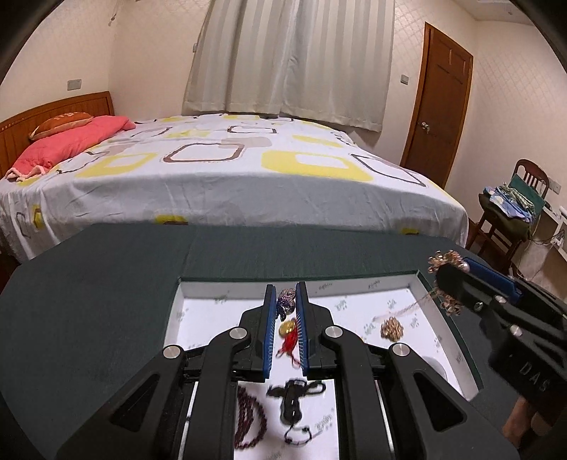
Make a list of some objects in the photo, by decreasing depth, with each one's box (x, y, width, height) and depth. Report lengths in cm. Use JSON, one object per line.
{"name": "bed", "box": [0, 92, 468, 169], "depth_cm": 42.7}
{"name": "white tray", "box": [164, 272, 314, 188], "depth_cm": 22.7}

